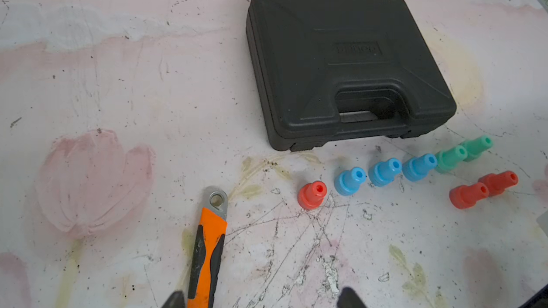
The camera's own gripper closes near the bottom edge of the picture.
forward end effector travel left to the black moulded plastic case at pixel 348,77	27.1 centimeters.
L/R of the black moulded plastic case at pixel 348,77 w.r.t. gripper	Right.
